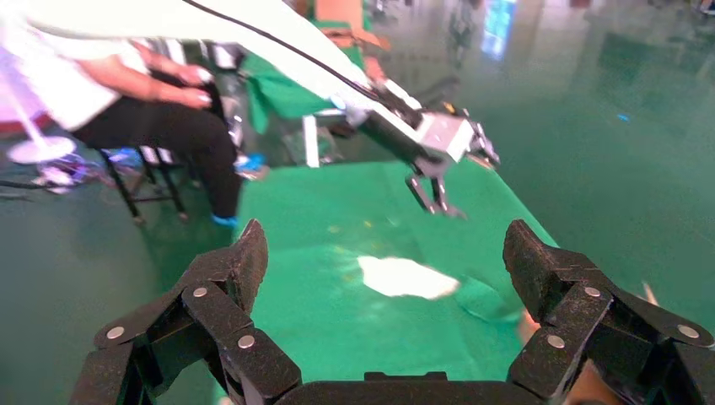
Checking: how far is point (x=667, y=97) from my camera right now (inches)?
107.0
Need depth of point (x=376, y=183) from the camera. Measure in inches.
31.7
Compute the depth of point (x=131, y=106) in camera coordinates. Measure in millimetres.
1252
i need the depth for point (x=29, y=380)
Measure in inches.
45.5
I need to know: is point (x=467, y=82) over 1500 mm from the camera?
yes
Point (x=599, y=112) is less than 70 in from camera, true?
no
